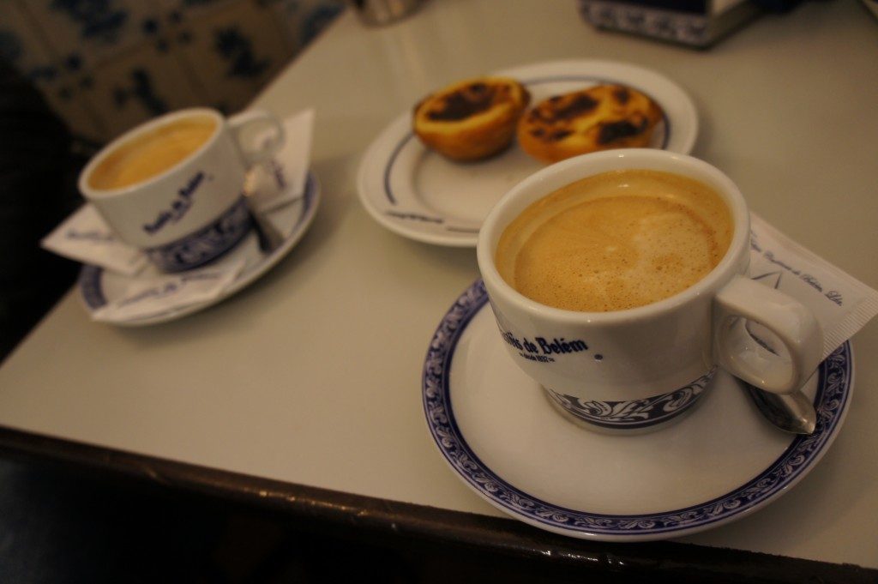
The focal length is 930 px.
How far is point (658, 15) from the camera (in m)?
0.570
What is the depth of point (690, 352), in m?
0.314
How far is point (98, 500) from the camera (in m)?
0.520
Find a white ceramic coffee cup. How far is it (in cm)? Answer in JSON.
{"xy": [656, 333], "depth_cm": 30.4}
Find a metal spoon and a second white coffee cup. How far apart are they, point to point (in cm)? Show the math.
Metal spoon: pixel (785, 410), depth ≈ 32.0 cm
Second white coffee cup: pixel (181, 183), depth ≈ 48.1 cm
Gap across the image ≈ 27.0 cm
Depth gap = 48.1 − 32.0 = 16.1 cm
Total distance = √(gap across the image² + depth gap²) = √(27.0² + 16.1²) = 31.4 cm
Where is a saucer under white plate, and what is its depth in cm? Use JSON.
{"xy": [612, 466], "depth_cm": 33.1}
